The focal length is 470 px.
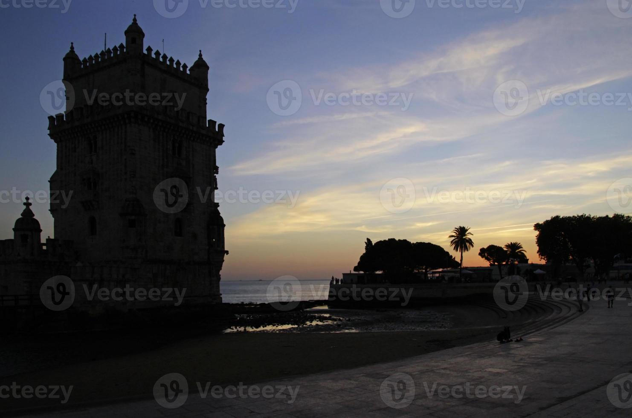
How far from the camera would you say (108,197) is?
130ft

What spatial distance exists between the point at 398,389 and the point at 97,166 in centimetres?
3740

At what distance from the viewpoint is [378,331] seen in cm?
3481

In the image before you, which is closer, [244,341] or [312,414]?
[312,414]

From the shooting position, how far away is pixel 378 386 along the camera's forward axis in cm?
1120

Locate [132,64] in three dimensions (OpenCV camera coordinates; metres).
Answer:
(-15.64, -12.36, 40.25)

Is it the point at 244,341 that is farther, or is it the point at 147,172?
the point at 147,172

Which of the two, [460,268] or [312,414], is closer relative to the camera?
[312,414]

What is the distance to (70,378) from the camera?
61.1ft

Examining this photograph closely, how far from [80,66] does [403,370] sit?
1731 inches

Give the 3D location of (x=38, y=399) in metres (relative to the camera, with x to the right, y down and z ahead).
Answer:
(-9.02, 6.17, 15.31)

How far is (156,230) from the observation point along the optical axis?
40219 millimetres

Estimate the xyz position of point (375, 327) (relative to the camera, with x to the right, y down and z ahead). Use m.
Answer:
(4.83, 9.60, 38.25)

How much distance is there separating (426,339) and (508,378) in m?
13.3

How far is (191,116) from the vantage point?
146 ft

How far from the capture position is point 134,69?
40312 millimetres

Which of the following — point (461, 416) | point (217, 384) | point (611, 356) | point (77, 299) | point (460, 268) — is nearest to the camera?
point (461, 416)

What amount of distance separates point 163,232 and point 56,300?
987 cm

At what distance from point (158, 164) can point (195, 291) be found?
1203cm

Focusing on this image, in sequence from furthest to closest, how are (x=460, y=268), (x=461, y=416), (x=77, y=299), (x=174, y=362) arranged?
1. (x=460, y=268)
2. (x=77, y=299)
3. (x=174, y=362)
4. (x=461, y=416)

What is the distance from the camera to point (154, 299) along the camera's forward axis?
39.1 meters

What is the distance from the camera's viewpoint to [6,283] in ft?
127

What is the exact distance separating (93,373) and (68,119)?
30558 mm
